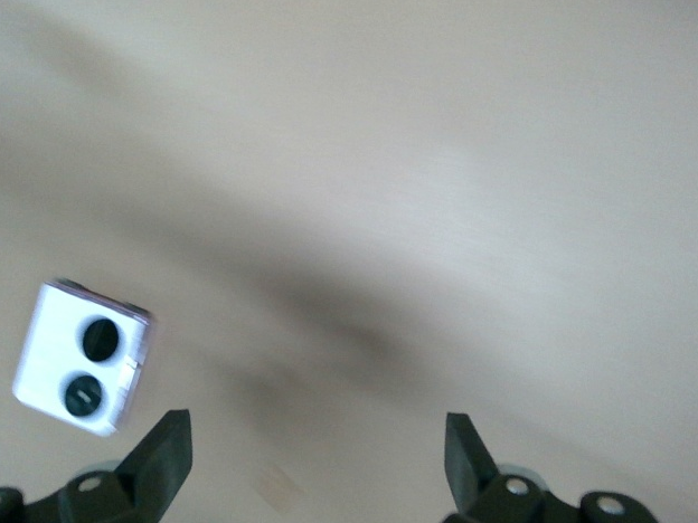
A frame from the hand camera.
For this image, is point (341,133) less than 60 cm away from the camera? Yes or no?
Yes.

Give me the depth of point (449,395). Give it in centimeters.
About 28.0 cm.

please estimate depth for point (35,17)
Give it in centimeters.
About 30.7 cm.

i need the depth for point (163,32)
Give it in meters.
About 0.297 m.

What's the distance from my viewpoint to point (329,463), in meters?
About 0.289 m.

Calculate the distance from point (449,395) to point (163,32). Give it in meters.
About 0.312 m.

